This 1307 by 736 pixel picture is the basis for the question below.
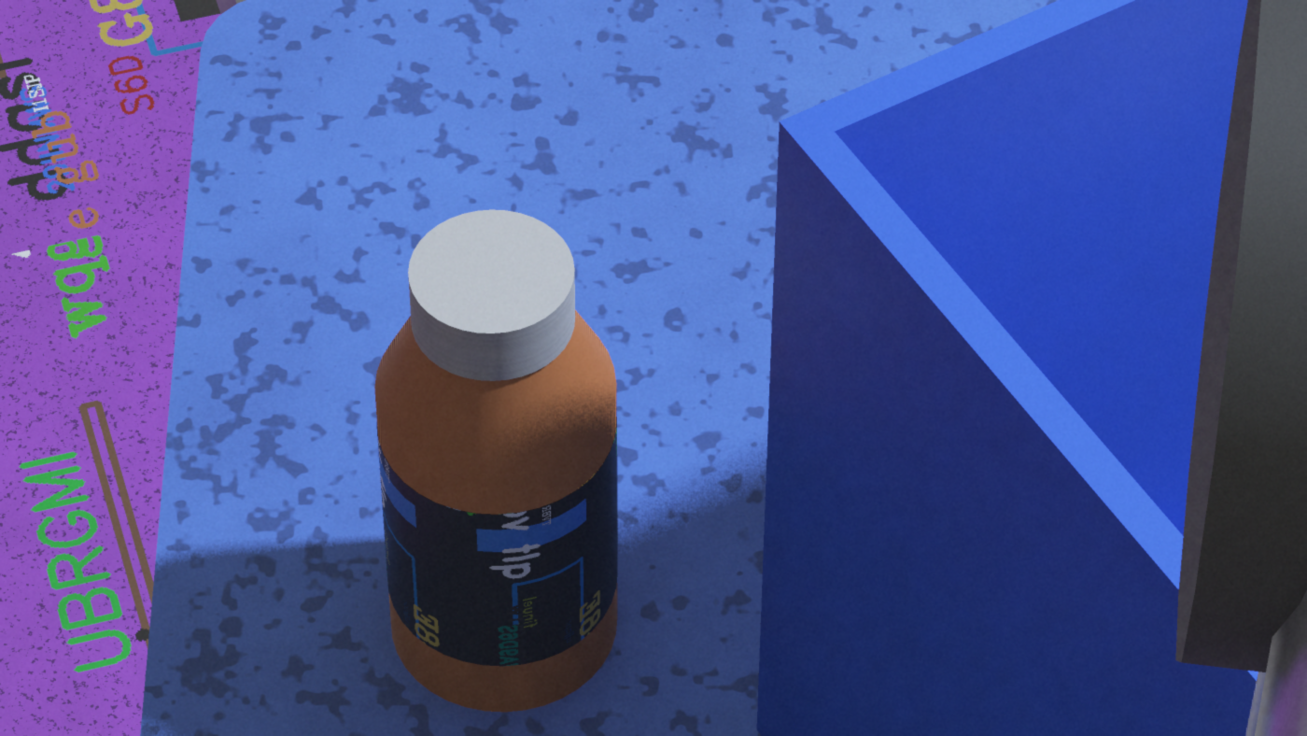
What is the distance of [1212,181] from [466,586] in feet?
0.52

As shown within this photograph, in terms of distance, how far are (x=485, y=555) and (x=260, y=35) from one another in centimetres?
20.0

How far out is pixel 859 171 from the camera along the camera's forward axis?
70.6 cm

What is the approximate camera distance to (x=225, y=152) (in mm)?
943

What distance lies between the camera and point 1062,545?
0.68 metres

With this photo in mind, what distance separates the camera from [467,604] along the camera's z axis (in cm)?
82.0

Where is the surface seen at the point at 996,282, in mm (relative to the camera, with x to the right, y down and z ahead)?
(61, -15, 768)

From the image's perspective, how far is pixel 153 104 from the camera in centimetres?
206.2

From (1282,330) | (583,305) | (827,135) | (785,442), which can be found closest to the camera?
(1282,330)

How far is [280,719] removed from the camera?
84.4cm

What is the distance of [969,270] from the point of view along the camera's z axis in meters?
0.76

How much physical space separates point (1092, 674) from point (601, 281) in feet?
0.82

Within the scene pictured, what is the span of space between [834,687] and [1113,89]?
126 millimetres

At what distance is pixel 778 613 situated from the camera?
806 mm

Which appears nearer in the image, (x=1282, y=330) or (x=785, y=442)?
(x=1282, y=330)

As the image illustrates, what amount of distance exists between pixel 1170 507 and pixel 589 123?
169 millimetres

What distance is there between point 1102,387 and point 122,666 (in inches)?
42.75

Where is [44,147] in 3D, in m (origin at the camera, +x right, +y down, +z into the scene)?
(-0.287, -0.104, 2.043)

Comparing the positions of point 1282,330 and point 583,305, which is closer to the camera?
point 1282,330

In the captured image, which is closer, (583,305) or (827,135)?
(827,135)

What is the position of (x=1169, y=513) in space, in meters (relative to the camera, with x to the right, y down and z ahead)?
(0.102, 0.029, 0.857)

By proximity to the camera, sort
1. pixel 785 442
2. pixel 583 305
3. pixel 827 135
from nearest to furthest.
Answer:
pixel 827 135 < pixel 785 442 < pixel 583 305

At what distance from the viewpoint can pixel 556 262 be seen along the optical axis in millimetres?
782
